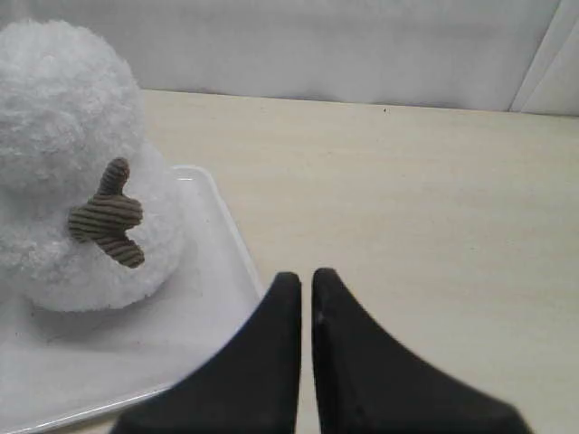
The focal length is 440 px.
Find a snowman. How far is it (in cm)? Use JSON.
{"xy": [91, 214], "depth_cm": 24.6}
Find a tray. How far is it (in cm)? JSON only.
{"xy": [73, 366], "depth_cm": 30.0}
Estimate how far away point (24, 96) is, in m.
0.23
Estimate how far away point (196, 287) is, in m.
0.36
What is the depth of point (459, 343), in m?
0.34
